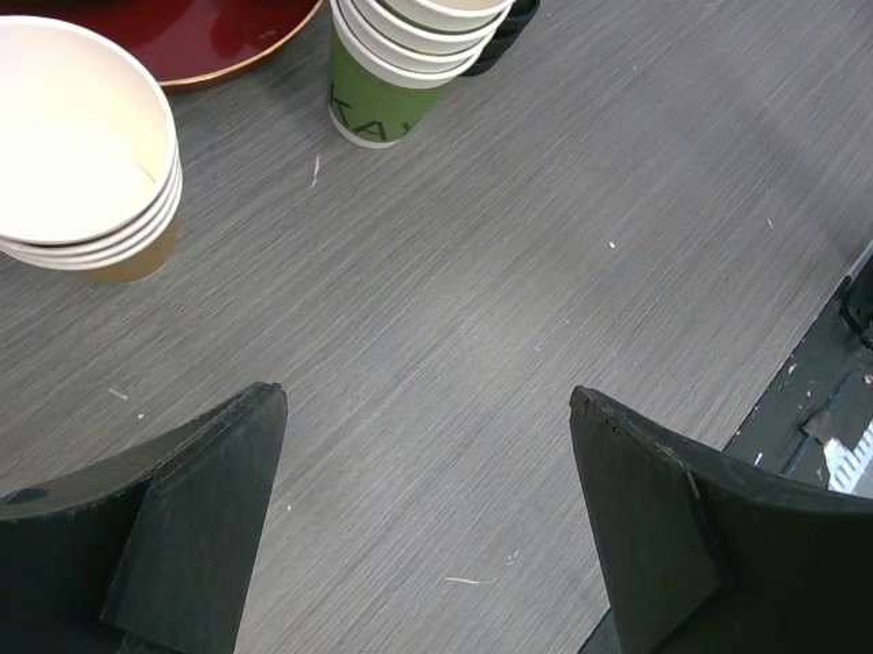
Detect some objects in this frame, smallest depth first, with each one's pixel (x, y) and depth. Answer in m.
- stacked brown paper cup: [92, 175]; 0.262 m
- stacked green paper cup: [390, 60]; 0.265 m
- dark red plate: [183, 44]; 0.345 m
- black plastic object: [491, 51]; 0.391 m

